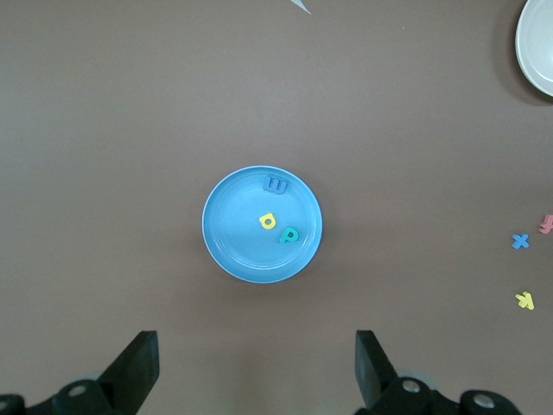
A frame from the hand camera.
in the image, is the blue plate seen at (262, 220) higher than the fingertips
yes
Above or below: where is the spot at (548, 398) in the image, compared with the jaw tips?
below
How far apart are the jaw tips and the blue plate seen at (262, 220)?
40.8 centimeters
